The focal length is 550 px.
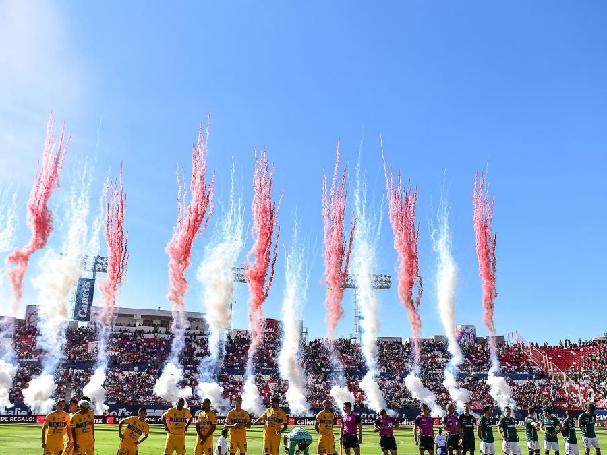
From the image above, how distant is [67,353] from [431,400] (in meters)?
36.9

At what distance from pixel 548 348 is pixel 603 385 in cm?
1508

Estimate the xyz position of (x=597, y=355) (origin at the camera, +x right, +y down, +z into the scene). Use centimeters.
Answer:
(3680, 1605, 6862)

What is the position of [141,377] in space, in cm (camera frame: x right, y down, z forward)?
(-1593, 1477, 5385)

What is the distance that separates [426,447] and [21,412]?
3437 centimetres

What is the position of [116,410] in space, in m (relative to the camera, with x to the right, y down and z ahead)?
(-14.59, 14.26, 42.58)

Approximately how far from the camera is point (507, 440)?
16858 mm

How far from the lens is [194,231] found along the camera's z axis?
164 ft

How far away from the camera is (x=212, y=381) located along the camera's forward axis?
2241 inches

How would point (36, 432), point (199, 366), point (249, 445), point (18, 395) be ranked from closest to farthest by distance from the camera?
point (249, 445), point (36, 432), point (18, 395), point (199, 366)

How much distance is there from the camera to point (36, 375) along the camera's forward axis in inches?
1954

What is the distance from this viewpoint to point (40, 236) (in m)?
48.3

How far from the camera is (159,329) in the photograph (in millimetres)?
72586

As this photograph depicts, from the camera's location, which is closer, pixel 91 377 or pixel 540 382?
pixel 91 377

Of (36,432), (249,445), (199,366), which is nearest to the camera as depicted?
(249,445)

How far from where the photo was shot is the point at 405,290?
57.1 m

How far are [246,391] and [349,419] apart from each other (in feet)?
123

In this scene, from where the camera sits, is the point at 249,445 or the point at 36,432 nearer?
the point at 249,445

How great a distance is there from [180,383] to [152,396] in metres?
3.46

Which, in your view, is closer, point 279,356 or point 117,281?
point 117,281

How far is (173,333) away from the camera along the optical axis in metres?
68.3

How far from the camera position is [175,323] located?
70.4 metres

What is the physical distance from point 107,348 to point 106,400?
1049 cm
